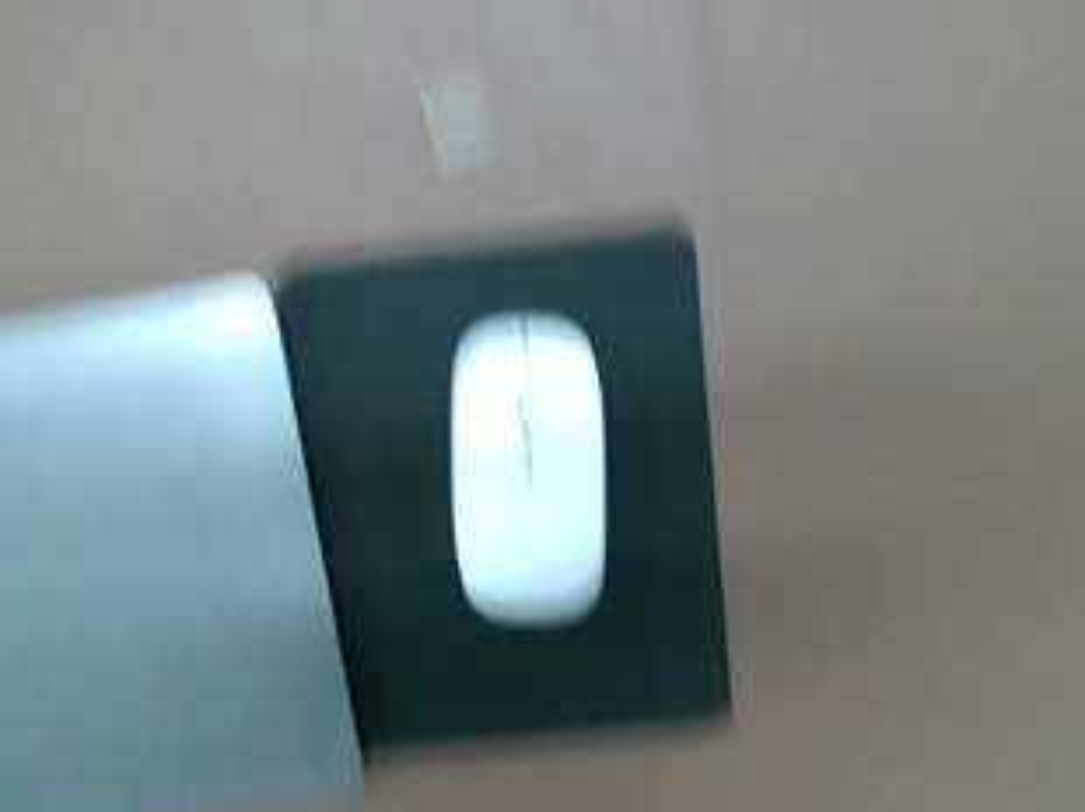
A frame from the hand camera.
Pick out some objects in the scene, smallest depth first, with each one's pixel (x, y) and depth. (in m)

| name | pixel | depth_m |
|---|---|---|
| white computer mouse | [526, 397] | 0.530 |
| black mouse pad | [369, 344] | 0.533 |

